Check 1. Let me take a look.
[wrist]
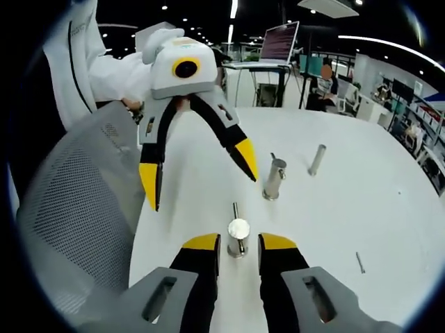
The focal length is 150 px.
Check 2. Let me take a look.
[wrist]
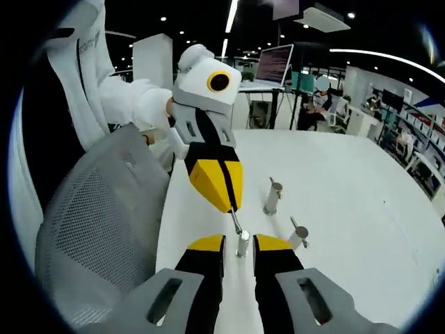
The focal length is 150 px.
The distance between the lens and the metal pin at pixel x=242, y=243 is 16.8 cm.
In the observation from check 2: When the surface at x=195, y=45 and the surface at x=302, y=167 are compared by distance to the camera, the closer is the surface at x=195, y=45.
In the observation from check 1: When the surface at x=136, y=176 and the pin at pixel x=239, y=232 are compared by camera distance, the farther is the surface at x=136, y=176.
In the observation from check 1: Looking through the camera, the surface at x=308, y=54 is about 111.3 cm away.
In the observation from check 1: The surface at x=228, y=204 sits 21.1 cm from the camera.
